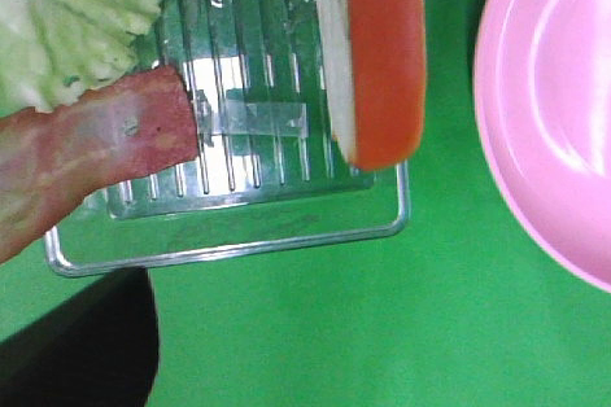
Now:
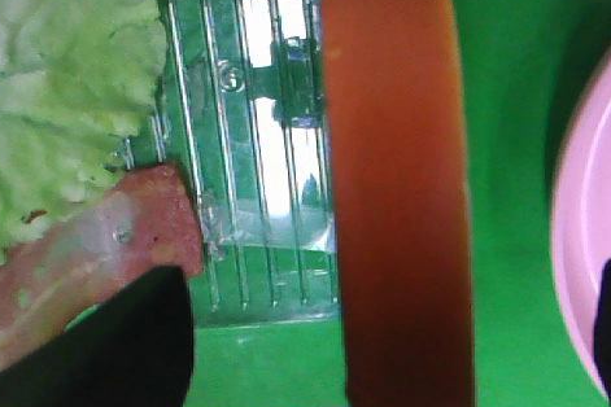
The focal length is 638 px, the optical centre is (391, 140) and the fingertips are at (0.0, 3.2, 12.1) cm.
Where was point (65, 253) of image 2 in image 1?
[84, 137]
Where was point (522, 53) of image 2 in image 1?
out of view
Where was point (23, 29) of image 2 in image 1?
out of view
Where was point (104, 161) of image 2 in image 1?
[123, 49]
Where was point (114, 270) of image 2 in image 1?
[123, 157]
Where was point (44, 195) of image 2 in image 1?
[79, 68]
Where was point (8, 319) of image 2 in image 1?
[49, 166]
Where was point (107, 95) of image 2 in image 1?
[123, 1]
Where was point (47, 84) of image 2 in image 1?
out of view
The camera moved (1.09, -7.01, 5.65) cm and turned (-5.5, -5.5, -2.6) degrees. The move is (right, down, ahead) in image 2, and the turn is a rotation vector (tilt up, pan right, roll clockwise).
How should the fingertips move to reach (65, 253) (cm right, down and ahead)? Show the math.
Same point in image 1: (84, 137)
Lens distortion: small
Without the rotation = (84, 137) rotated by (5.5, 5.5, 2.6) degrees = (157, 65)
Shift in y = 65 - 253 = -188 px
Pixels from centre = 65 - 140 = -75 px
Depth = (focal length × move down - pixels from centre × move ahead) / shift = (638 × (-7.01) - (-75) × 5.65) / (-188) = (-4472.38 - (-423.75)) / (-188) = -4048.63 / (-188) = 21.5 cm
Right of the camera = (x - centre x) × depth / focal length = (65 - 391) × 21.5 / 638 = -11.0 cm
Down from the camera = (y - centre y) × depth / focal length = (253 - 140) × 21.5 / 638 = 3.8 cm
From the fingertips = (right, down, depth) - fingertips = (-11.0, 3.8, 21.5) - (0.0, 3.2, 12.1) = (-11.0, 0.6, 9.4) cm
Between the fingers? no
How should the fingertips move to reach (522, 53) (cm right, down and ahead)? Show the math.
Same point in image 1: out of view, so can't triangulate
Estimated depth ≈ 21.6 cm
Right of the camera = (x - centre x) × depth / focal length = (522 - 391) × 21.6 / 638 = 4.4 cm
Down from the camera = (y - centre y) × depth / focal length = (53 - 140) × 21.6 / 638 = -2.9 cm
From the fingertips = (right, down, depth) - fingertips = (4.4, -2.9, 21.6) - (0.0, 3.2, 12.1) = (4.4, -6.1, 9.5) cm
Between the fingers? no
